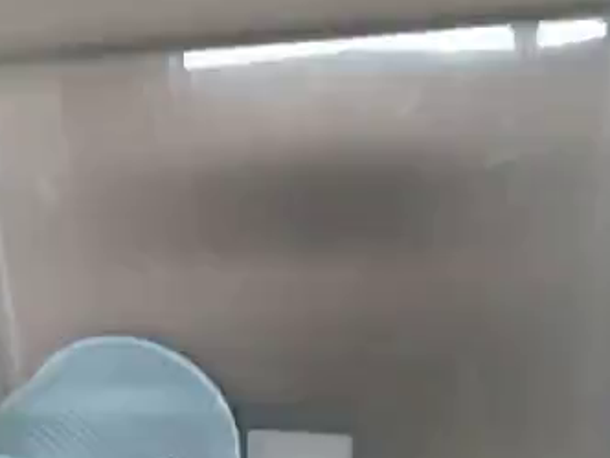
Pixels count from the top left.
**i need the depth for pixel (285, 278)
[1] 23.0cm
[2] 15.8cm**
1

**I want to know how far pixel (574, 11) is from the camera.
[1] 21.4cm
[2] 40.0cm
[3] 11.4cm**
1

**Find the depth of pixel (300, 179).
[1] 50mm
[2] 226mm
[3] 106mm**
2

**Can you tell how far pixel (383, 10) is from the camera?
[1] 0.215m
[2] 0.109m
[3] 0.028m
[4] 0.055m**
1

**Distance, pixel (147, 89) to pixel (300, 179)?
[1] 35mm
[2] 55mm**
2

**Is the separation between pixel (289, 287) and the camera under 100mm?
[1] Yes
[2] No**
2

